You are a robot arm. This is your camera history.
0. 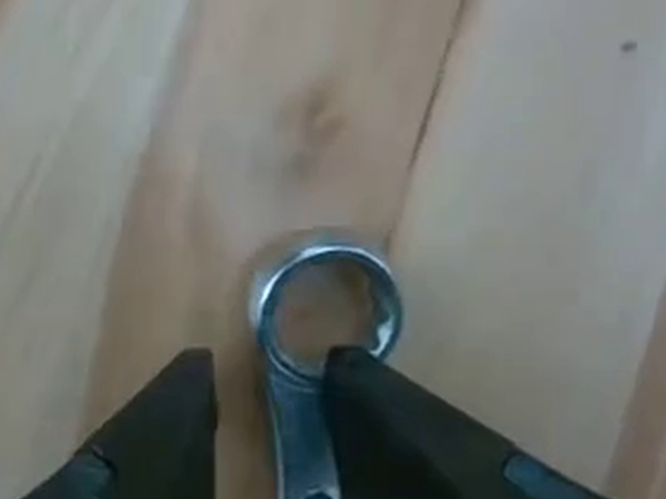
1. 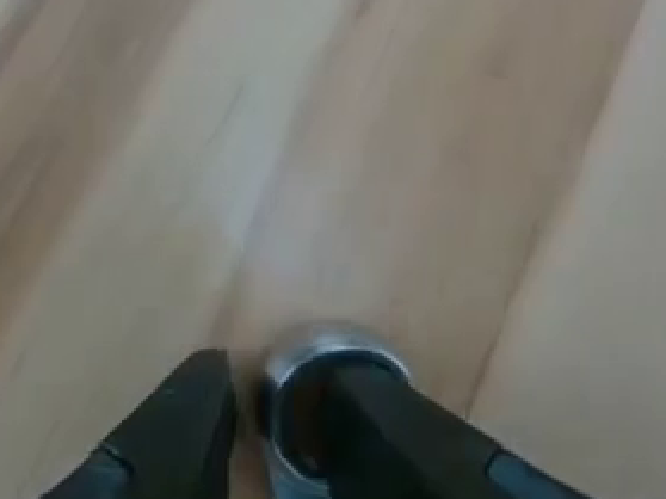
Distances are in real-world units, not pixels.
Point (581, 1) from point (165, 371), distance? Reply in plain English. Going straight from point (581, 1) to point (165, 371) covers 8.5 centimeters.
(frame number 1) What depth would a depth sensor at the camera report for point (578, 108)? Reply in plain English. Looking through the camera, point (578, 108) is about 12.6 centimeters away.
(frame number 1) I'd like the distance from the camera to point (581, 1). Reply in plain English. Point (581, 1) sits 12.6 centimeters from the camera.
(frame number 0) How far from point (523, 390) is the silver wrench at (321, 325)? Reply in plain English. The 3D distance between the silver wrench at (321, 325) and point (523, 390) comes to 3.3 centimeters.
